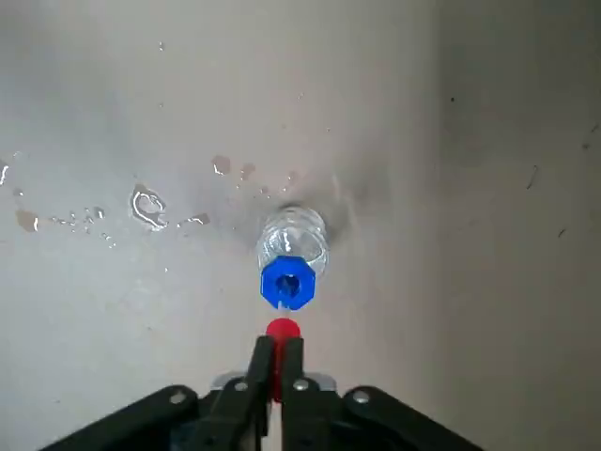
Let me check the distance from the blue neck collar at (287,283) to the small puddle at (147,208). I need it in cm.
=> About 17.1 cm, straight-line.
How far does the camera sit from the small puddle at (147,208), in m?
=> It's roughly 0.333 m from the lens.
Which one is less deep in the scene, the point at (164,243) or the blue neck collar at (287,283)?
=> Going with the blue neck collar at (287,283).
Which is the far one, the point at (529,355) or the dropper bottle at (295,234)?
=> My answer is the point at (529,355).
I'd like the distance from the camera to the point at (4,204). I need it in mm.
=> The point at (4,204) sits about 338 mm away.
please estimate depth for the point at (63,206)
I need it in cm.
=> 33.6 cm from the camera.
